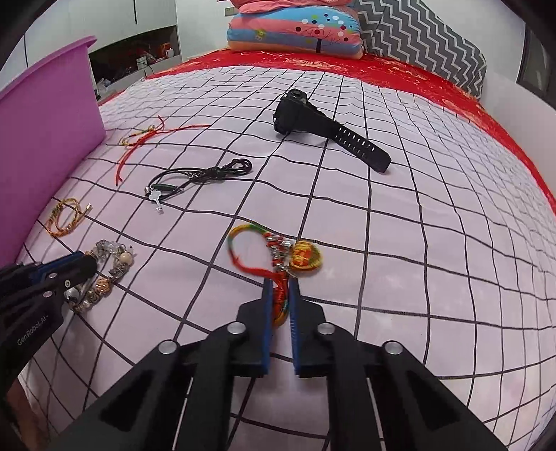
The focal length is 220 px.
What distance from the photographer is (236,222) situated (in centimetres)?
14.8

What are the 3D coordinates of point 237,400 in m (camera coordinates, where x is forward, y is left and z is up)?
(0.080, 0.020, -0.085)

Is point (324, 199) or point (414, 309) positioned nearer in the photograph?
point (414, 309)

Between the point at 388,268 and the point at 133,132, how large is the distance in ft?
1.154

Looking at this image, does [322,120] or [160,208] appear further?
[322,120]

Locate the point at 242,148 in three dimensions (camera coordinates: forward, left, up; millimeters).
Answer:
(208, 36, 77)

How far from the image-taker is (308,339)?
0.245 feet

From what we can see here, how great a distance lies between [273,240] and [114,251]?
0.125 meters

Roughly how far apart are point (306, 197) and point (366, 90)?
388 mm

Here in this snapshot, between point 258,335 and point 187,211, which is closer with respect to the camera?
point 258,335

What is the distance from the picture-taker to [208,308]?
0.110 m

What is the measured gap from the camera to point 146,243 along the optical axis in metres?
0.140

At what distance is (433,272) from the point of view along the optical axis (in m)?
0.122

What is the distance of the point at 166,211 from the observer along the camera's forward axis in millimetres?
159

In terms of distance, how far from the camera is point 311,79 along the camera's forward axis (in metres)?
0.400

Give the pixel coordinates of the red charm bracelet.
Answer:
[278,254]

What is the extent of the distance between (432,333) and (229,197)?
0.171 meters

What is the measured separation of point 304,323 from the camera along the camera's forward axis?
3.30 inches
